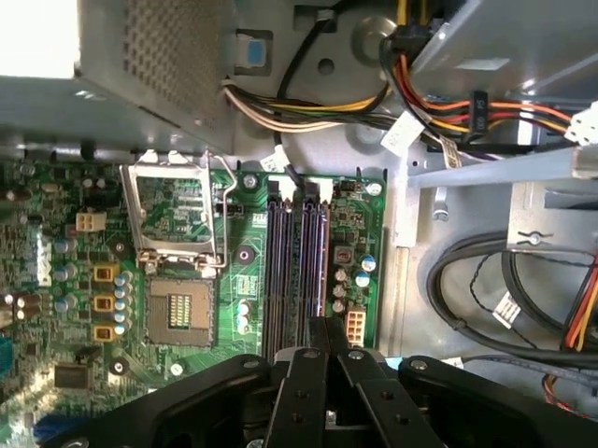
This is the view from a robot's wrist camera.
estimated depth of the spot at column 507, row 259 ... 203mm
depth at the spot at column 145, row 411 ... 86mm
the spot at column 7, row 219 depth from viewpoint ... 218mm
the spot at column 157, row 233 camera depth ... 218mm
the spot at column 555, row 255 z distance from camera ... 176mm
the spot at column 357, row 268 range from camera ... 217mm
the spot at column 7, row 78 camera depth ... 75mm
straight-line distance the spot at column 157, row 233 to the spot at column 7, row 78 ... 148mm
